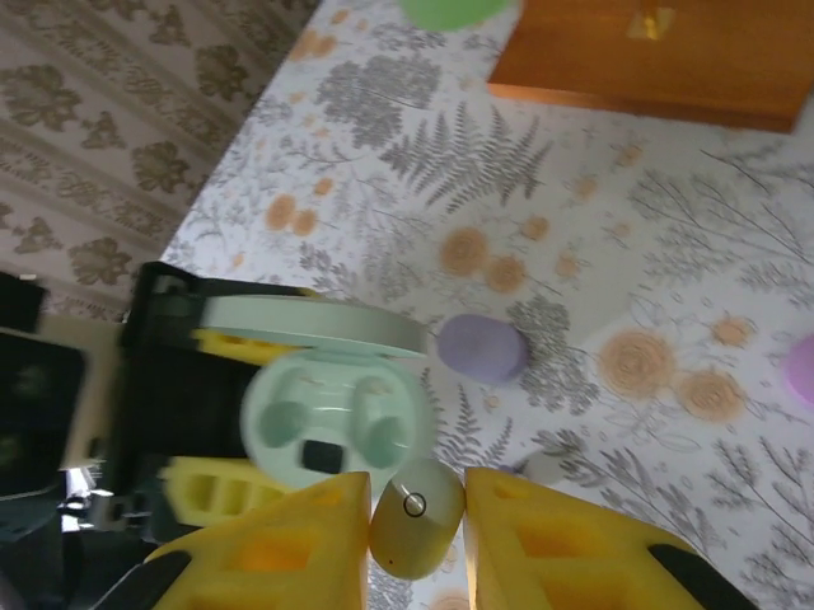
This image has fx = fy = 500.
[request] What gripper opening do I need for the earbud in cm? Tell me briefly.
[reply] 1.4 cm, roughly.
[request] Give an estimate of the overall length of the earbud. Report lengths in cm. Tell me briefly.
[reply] 2.1 cm.
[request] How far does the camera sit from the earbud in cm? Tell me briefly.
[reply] It's roughly 8.5 cm from the lens.
